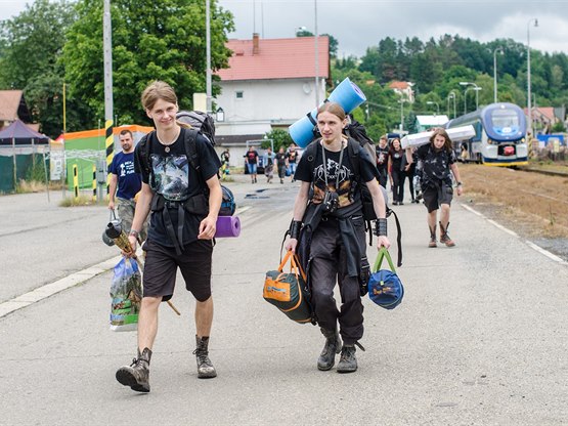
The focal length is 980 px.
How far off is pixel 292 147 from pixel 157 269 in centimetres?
4392

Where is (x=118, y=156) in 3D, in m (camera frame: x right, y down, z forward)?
(-2.01, -0.69, 11.89)

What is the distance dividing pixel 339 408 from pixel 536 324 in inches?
117

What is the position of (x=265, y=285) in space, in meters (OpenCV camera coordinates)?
(-0.12, 0.47, 6.43)

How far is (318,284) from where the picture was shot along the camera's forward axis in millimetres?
6456

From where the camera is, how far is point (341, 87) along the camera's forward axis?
23.7 feet

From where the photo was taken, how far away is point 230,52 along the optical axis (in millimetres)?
53378

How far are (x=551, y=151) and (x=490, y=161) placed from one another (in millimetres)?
14146

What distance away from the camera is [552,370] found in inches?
247

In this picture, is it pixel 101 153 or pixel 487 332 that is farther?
pixel 101 153

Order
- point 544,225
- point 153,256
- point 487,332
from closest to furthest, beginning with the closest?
point 153,256 < point 487,332 < point 544,225

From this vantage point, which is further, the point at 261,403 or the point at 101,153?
the point at 101,153

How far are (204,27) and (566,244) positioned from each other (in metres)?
38.5

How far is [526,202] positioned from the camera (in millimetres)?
23299

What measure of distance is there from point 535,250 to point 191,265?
26.3ft

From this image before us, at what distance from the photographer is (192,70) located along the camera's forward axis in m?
51.6

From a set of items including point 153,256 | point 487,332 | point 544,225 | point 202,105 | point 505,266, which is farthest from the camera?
point 202,105

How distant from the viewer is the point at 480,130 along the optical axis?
53245mm

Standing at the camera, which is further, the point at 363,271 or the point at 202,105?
the point at 202,105

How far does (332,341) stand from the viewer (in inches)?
258

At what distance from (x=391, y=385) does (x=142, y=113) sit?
46386mm

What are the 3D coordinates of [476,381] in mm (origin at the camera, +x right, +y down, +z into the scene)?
(1174, 1027, 5998)

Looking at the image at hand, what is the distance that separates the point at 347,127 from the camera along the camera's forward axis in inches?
272
